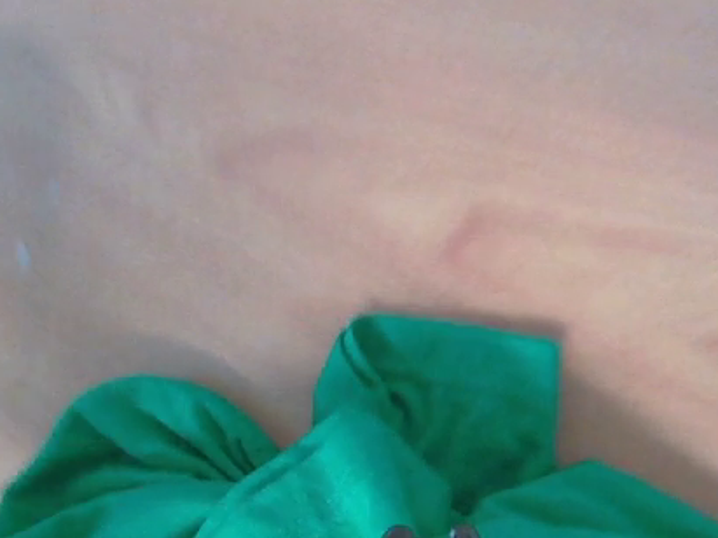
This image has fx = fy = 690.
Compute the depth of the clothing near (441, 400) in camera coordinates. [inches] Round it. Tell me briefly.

I'd estimate 9 inches.

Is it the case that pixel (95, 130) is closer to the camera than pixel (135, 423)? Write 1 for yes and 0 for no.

0

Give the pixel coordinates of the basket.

I can't see the basket here.

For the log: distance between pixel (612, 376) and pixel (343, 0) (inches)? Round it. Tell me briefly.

The distance is about 7 inches.

